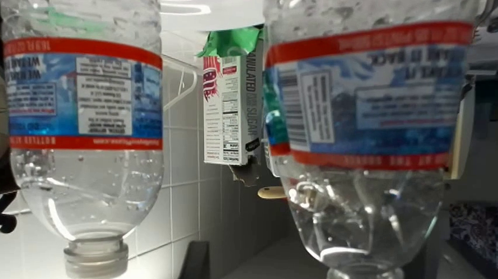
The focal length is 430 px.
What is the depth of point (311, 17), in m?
0.132
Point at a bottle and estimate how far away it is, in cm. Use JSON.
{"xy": [80, 34], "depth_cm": 16.1}
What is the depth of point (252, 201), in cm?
121.5
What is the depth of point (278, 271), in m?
1.156
